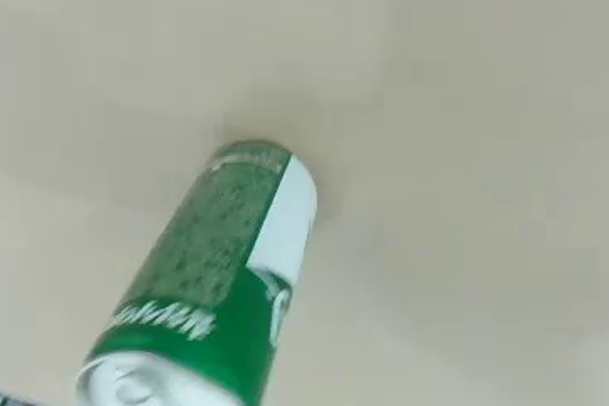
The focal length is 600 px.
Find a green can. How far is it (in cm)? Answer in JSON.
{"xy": [173, 374], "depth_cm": 15.2}
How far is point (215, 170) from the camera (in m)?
0.233
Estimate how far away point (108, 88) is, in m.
0.247
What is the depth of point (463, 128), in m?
0.231
